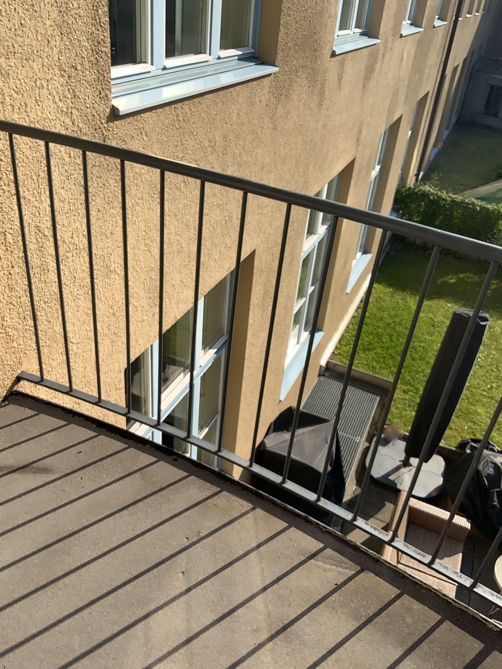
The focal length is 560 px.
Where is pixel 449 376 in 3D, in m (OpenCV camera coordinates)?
(0.50, 0.11, 1.40)

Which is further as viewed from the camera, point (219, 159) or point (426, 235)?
point (219, 159)

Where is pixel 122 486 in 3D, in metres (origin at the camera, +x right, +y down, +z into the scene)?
(-0.43, 0.51, 1.86)

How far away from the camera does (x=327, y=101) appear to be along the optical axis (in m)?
4.81

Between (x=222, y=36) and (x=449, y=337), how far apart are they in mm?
2765

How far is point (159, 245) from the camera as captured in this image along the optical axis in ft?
8.16

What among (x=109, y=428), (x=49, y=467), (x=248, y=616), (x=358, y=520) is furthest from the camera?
(x=109, y=428)

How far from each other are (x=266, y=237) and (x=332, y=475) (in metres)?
2.89

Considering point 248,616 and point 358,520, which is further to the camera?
point 358,520

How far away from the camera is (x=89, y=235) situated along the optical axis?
70.8 inches

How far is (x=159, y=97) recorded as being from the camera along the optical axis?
8.45ft

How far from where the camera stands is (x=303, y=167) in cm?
487

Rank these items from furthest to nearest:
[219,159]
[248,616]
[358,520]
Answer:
1. [219,159]
2. [358,520]
3. [248,616]

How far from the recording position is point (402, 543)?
170cm

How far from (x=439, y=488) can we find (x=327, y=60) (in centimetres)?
392

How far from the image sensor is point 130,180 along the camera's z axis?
2.70m

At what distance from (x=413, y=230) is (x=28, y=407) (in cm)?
156

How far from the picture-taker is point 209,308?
4918mm

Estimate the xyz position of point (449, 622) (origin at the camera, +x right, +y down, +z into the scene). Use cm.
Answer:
(55, 81, 157)

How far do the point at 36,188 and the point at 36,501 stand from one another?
1.08m

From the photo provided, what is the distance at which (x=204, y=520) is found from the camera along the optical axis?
5.83 feet

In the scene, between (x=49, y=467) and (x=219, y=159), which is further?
(x=219, y=159)

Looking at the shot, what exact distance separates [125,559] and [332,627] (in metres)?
0.61
